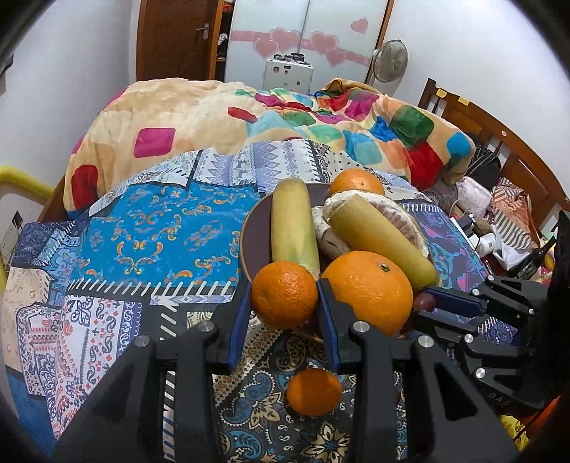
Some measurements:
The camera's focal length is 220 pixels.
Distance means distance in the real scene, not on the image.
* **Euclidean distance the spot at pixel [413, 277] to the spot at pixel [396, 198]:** 18.2 cm
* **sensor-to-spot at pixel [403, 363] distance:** 6.1 cm
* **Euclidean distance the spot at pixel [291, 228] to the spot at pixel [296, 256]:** 2.7 cm
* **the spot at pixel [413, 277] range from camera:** 15.0 cm
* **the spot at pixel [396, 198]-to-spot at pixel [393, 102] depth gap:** 34.1 cm
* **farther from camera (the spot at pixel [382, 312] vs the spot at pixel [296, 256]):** the spot at pixel [296, 256]
